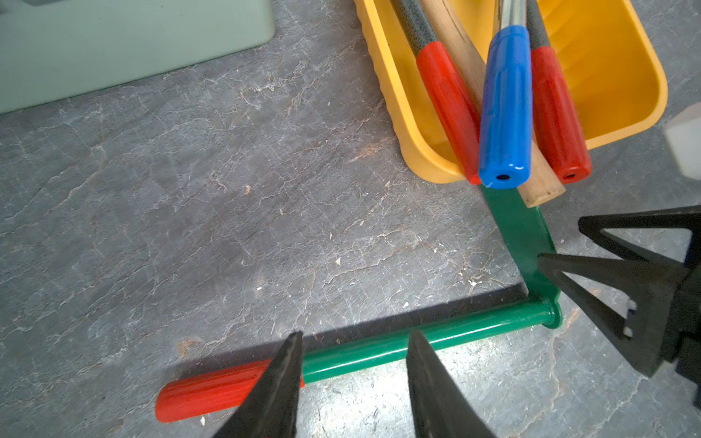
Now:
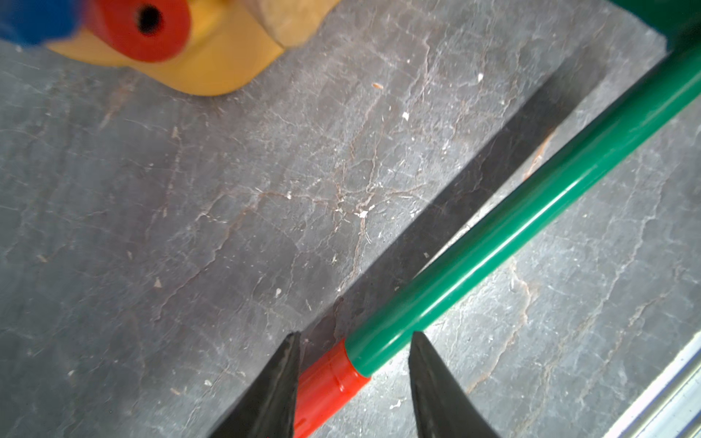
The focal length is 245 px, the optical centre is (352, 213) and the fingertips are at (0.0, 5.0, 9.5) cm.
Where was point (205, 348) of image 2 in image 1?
[347, 317]
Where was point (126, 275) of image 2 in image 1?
[323, 246]
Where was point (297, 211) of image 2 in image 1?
[436, 262]
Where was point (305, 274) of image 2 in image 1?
[426, 302]
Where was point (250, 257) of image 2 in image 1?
[398, 274]
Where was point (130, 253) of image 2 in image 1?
[331, 235]
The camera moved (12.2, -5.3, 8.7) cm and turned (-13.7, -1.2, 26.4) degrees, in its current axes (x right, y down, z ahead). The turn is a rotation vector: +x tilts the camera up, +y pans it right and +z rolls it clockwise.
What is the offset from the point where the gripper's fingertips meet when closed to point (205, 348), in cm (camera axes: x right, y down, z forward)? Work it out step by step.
Same point in image 1: (347, 317)
Lens distortion: small
Corrected for the turn = (347, 317) rotated by (13.7, 1.2, -26.4) degrees = (383, 246)
Disparity in x = 383 - 205 = 178 px
Pixels from centre = 383 - 352 = 31 px
Depth = (focal length × move right - pixels from centre × move ahead) / disparity = (245 × 12.2 - 31 × 8.7) / 178 = (2989 - 269.7) / 178 = 2719.3 / 178 = 15.3 cm
Right of the camera ≈ -9.2 cm
Down from the camera ≈ 7.9 cm
From the fingertips = (right, down, depth) - fingertips = (-9.2, 7.9, 15.3) - (0.0, 5.0, 9.5) = (-9.2, 2.9, 5.8) cm
Between the fingers? no
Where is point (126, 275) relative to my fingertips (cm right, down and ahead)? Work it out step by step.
Same point in image 1: (323, 246)
Lens distortion: small
Corrected for the turn = (323, 246) rotated by (13.7, 1.2, -26.4) degrees = (333, 197)
Disparity in x = 333 - 126 = 207 px
Pixels from centre = 333 - 352 = -19 px
Depth = (focal length × move right - pixels from centre × move ahead) / disparity = (245 × 12.2 - (-19) × 8.7) / 207 = (2989 - (-165.3)) / 207 = 3154.3 / 207 = 15.2 cm
Right of the camera ≈ -14.1 cm
Down from the camera ≈ 3.6 cm
From the fingertips = (right, down, depth) - fingertips = (-14.1, 3.6, 15.2) - (0.0, 5.0, 9.5) = (-14.1, -1.4, 5.7) cm
Between the fingers? no
